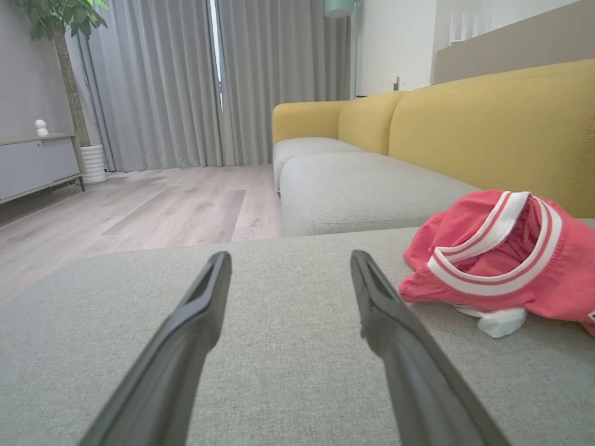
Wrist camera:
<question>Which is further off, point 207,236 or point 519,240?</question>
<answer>Point 207,236</answer>
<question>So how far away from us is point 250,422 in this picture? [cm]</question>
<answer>About 19.4 centimetres</answer>
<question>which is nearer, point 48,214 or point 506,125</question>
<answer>Point 506,125</answer>
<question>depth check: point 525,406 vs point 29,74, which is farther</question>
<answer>Point 29,74</answer>
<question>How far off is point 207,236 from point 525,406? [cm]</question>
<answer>About 147.1 centimetres</answer>
